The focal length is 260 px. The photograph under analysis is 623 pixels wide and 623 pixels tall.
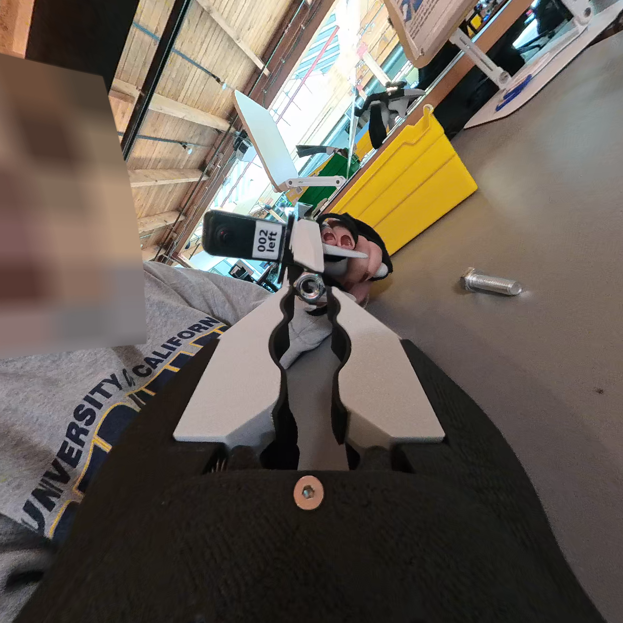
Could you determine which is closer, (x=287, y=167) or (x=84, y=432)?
(x=84, y=432)

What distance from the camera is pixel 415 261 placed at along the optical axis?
320 millimetres

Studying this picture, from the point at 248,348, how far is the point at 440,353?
0.490 ft

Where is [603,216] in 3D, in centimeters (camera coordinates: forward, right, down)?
(15.7, 17.5, -5.7)

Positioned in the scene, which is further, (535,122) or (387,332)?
(535,122)

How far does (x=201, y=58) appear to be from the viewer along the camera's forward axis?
3636 mm

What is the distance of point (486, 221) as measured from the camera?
0.255 meters

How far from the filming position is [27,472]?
0.215 metres

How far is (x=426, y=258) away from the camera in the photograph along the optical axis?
11.84 inches

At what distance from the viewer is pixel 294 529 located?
4.5 cm

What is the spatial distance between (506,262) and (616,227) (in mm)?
56

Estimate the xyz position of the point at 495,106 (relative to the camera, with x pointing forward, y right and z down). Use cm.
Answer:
(48.0, 33.7, -37.7)

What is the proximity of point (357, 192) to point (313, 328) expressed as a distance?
0.191m

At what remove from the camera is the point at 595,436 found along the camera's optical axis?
0.319ft

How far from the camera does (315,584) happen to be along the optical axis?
0.130ft

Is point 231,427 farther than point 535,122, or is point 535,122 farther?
point 535,122

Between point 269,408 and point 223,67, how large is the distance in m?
5.722

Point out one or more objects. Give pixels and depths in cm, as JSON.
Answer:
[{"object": "hex nut", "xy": [307, 288], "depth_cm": 14.8}, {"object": "silver bolt", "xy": [490, 287], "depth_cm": 17.9}]
